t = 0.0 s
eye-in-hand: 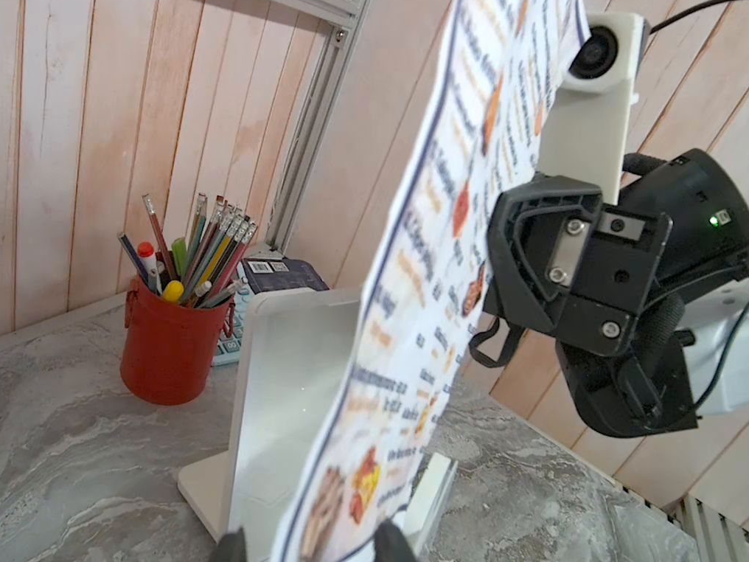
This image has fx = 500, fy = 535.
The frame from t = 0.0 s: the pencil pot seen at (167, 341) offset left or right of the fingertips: Left: 132 mm
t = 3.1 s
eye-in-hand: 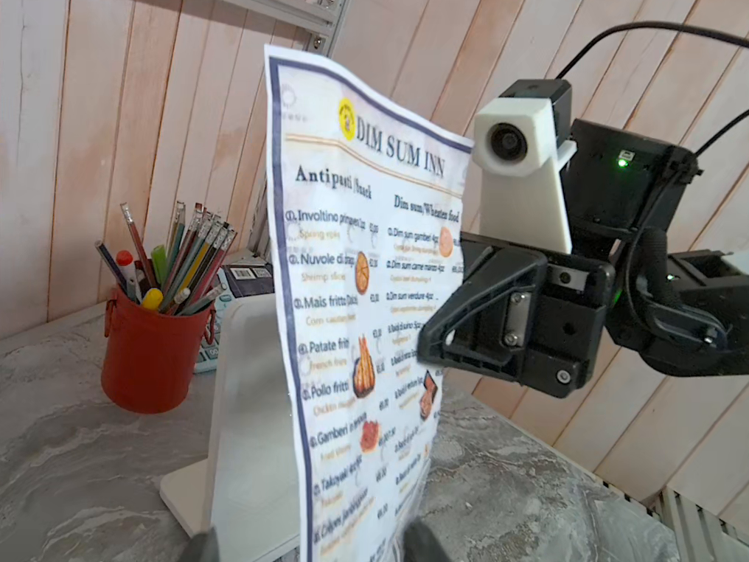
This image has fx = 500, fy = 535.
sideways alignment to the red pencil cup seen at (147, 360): Left: 153 mm
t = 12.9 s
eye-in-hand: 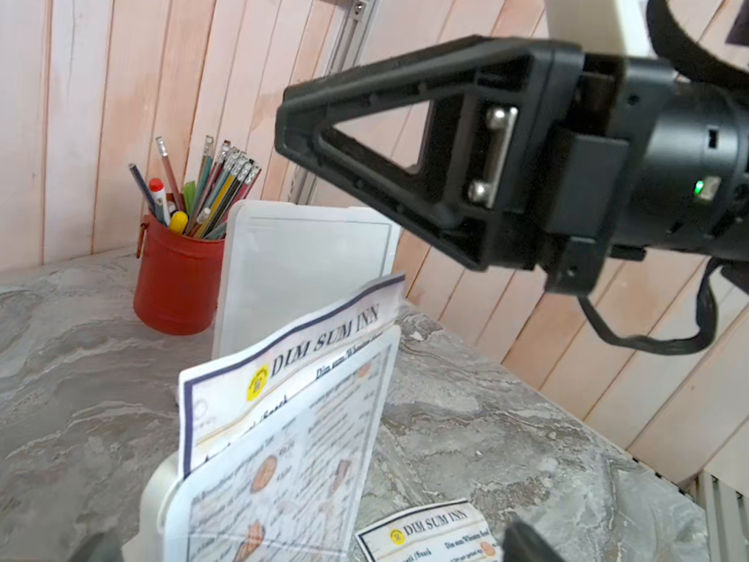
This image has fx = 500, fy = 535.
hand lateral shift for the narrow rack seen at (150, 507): Left: 50 mm
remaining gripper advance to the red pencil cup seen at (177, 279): 383 mm
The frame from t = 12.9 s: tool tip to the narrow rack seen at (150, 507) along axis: 43 mm
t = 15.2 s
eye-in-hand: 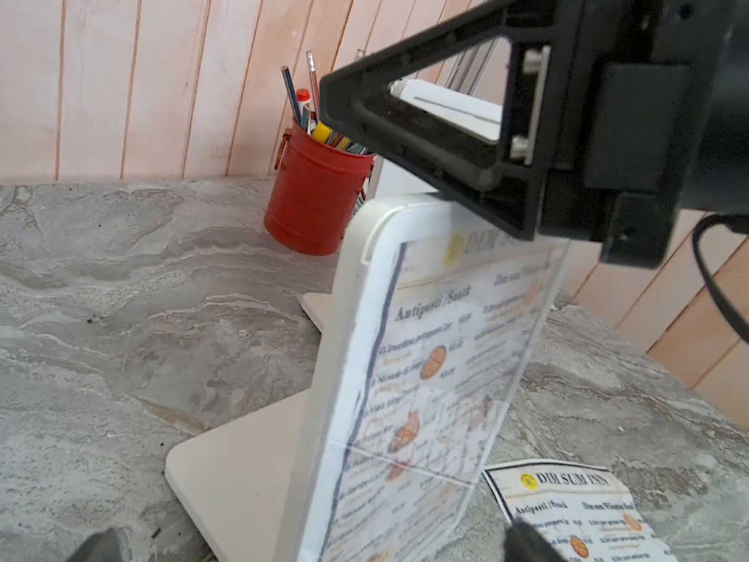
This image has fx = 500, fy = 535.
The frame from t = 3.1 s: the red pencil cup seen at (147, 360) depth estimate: 468 mm
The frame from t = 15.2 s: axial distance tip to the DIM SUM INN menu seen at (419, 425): 93 mm
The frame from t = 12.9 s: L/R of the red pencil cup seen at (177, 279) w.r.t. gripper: Left
